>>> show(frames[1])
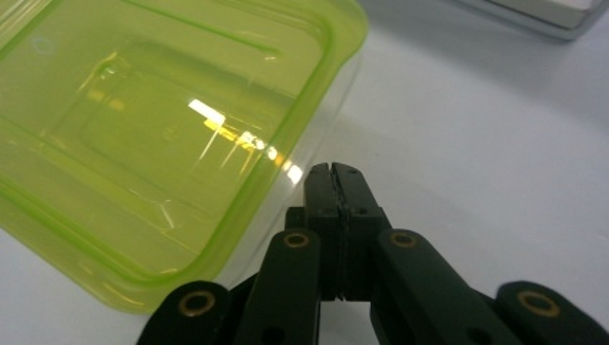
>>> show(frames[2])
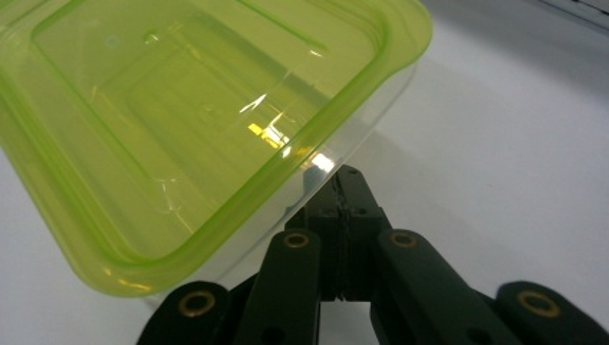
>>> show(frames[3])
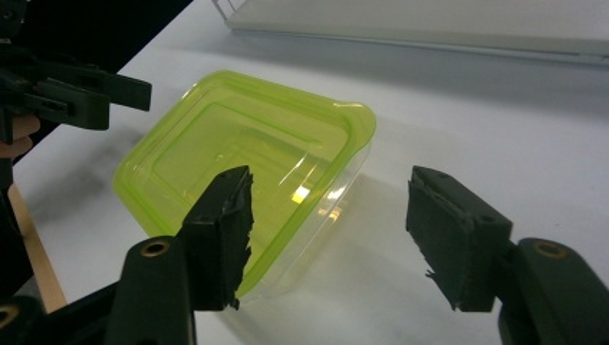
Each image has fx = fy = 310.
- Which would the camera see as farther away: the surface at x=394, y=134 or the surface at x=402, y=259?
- the surface at x=394, y=134
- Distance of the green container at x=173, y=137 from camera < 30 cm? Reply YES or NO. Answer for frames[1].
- YES
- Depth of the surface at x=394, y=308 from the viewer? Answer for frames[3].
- about 14.5 cm
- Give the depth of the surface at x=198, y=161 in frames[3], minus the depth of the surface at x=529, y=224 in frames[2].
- 9.6 cm
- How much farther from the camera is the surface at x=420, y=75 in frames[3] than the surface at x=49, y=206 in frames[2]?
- 8.0 cm
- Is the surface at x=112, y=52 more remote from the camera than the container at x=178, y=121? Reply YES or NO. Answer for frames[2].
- YES
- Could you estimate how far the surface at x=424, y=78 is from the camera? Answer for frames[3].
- about 21.2 cm
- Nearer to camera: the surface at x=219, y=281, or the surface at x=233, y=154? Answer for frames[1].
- the surface at x=219, y=281
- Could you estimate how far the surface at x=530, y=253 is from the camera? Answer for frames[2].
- about 11.2 cm
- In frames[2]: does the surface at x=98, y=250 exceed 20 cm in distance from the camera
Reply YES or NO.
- NO
